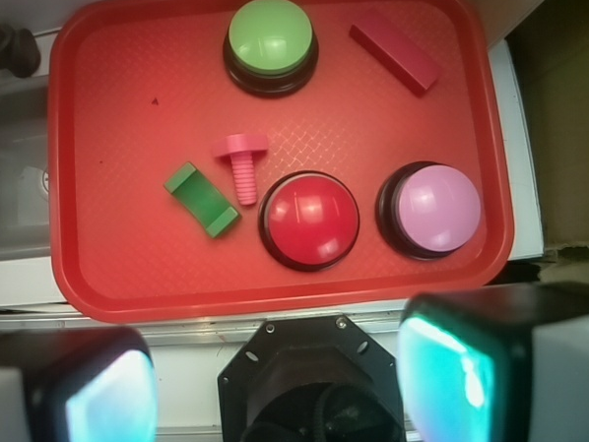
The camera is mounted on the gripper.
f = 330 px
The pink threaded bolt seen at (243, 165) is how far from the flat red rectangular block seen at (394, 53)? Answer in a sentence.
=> The estimated distance from the pink threaded bolt seen at (243, 165) to the flat red rectangular block seen at (394, 53) is 17.8 cm.
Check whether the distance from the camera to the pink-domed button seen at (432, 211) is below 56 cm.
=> Yes
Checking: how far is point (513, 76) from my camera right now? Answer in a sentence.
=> The z-distance from the camera to point (513, 76) is 33.0 cm.
